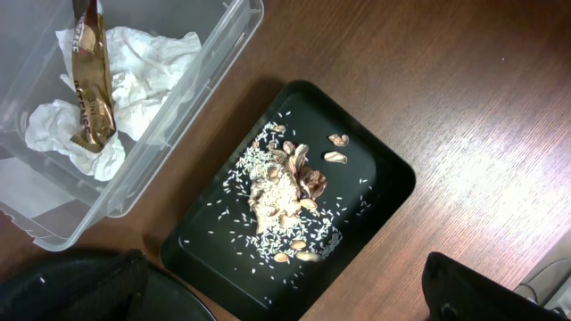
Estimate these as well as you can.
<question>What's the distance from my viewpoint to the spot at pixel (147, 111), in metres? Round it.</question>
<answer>Close to 0.33 metres.</answer>
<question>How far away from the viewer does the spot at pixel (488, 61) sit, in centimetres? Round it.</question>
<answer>It's about 35 centimetres away.</answer>
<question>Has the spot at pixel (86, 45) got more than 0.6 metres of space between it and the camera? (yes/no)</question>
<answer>no</answer>
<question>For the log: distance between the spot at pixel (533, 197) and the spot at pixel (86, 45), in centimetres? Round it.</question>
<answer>That's roughly 56 centimetres.</answer>
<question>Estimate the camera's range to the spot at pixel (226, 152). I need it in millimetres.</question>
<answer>Close to 360 millimetres.</answer>
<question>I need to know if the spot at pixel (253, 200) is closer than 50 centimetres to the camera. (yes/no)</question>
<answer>yes</answer>
